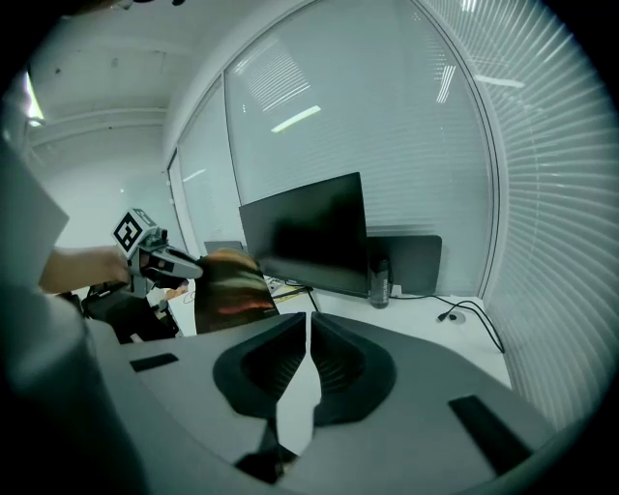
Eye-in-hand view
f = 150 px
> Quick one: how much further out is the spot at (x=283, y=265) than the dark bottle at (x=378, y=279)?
0.140 meters
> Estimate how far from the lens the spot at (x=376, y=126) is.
0.408 meters
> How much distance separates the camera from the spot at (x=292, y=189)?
0.461 meters
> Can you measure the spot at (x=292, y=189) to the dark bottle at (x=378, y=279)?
0.415 meters
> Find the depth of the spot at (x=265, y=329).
0.075 meters
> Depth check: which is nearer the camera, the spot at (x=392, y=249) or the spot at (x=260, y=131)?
the spot at (x=392, y=249)
